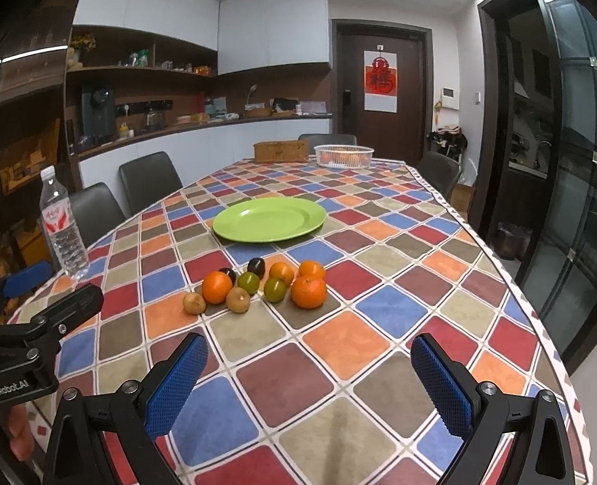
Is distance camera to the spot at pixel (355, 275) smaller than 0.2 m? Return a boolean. False
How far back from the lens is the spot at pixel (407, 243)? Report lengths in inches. 16.3 in.
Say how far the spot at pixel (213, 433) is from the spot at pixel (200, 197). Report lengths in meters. 0.672 m.
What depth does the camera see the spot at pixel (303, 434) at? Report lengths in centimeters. 15.0 cm.
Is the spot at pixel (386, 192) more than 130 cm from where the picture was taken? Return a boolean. False
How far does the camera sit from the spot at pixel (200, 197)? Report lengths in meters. 0.711 m.
